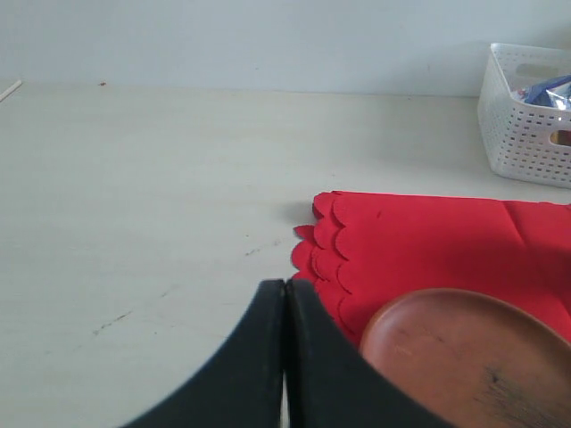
Give the fingertip-relative position of the plate near [465, 358], gripper frame. In millimeters, please. Format: JSON Count left and up and forward as positive. Answer: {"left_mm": -115, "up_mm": -127, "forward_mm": 129}
